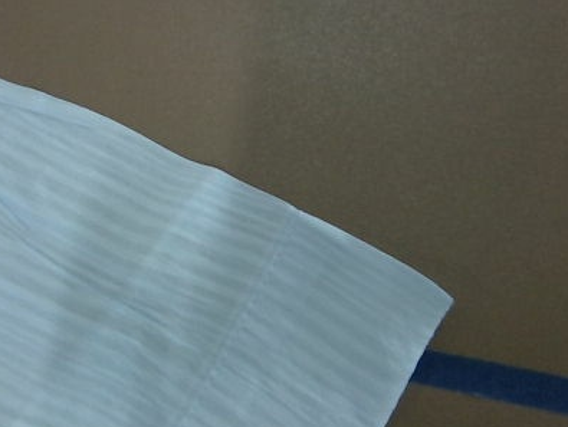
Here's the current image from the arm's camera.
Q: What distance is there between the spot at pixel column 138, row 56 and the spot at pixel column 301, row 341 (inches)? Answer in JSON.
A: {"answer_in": 3.9}
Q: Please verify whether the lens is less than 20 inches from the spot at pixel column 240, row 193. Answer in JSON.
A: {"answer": true}
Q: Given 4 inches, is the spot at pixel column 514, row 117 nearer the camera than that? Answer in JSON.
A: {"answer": false}
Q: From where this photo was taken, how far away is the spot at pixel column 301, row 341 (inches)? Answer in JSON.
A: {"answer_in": 7.6}
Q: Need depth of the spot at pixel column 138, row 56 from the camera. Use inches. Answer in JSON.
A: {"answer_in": 8.0}
